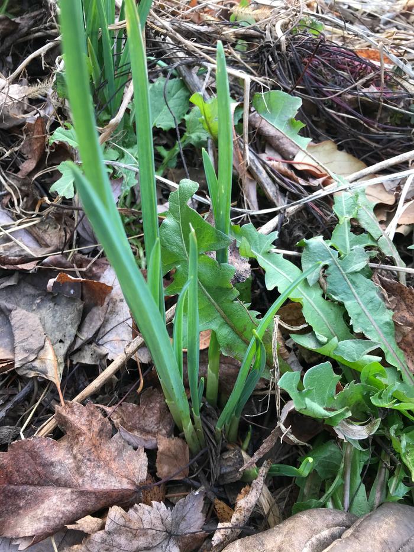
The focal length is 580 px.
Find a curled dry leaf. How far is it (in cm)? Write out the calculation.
Location: (241, 512)
Opposite edges: (214, 551), (269, 460)
Size in the image = √((269 − 214)² + (551 − 460)²) = 106 px
Physical size ≈ 5.0 cm
Distance from the camera = focal length × physical size ÷ size in the image = 580 × 5.0 ÷ 106 = 27.4 cm
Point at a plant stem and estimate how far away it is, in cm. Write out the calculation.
Location: (347, 474)
Opposite edges: (346, 511), (348, 442)
Size in the image = √((348 − 346)² + (511 − 442)²) = 69 px
Physical size ≈ 3.4 cm
Distance from the camera = focal length × physical size ÷ size in the image = 580 × 3.4 ÷ 69 = 28.6 cm
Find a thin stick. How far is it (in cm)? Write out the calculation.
Location: (103, 375)
Opposite edges: (39, 436), (174, 309)
Size in the image = √((174 − 39)² + (436 − 309)²) = 185 px
Physical size ≈ 9.9 cm
Distance from the camera = focal length × physical size ÷ size in the image = 580 × 9.9 ÷ 185 = 31.0 cm
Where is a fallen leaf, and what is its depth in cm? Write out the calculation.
Location: (301, 533)
Opposite edges: (225, 548), (385, 523)
Size in the image = √((385 − 225)² + (548 − 523)²) = 162 px
Physical size ≈ 7.2 cm
Distance from the camera = focal length × physical size ÷ size in the image = 580 × 7.2 ÷ 162 = 25.8 cm
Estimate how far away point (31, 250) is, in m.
0.36
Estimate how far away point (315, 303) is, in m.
0.33
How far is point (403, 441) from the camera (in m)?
0.28
